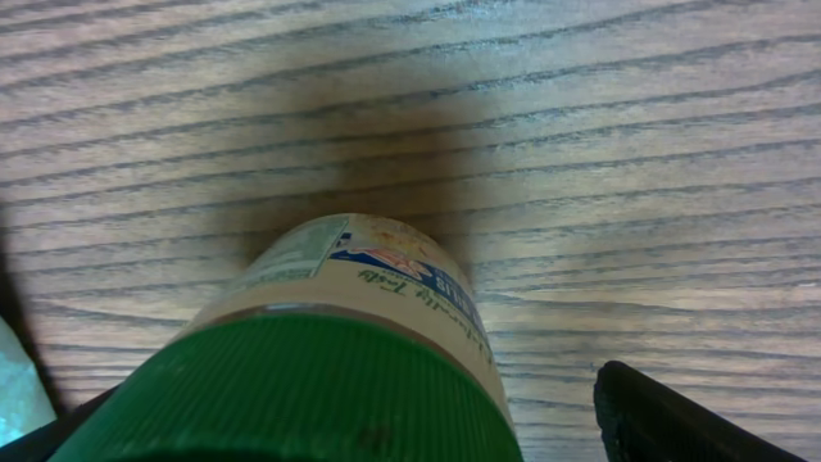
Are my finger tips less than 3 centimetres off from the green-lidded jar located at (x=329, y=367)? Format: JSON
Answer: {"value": false}
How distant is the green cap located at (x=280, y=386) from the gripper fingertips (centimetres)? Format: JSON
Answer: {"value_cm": 4.8}
